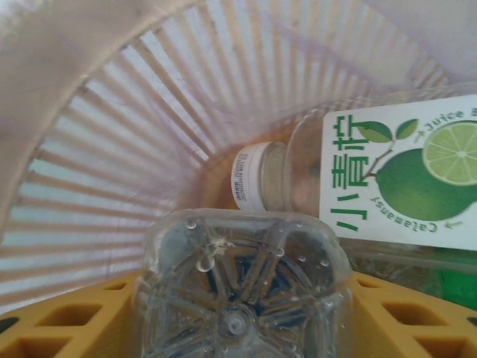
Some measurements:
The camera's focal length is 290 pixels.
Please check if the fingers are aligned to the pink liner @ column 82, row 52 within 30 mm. No
